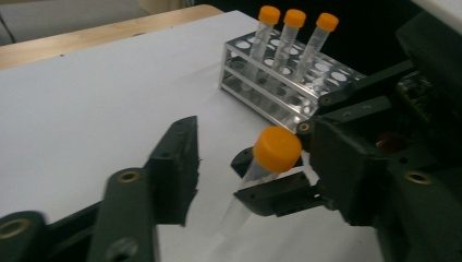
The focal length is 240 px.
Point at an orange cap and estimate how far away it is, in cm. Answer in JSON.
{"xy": [276, 151], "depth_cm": 10.4}
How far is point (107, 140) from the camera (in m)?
0.254
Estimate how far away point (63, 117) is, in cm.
26.4
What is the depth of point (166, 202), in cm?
7.9
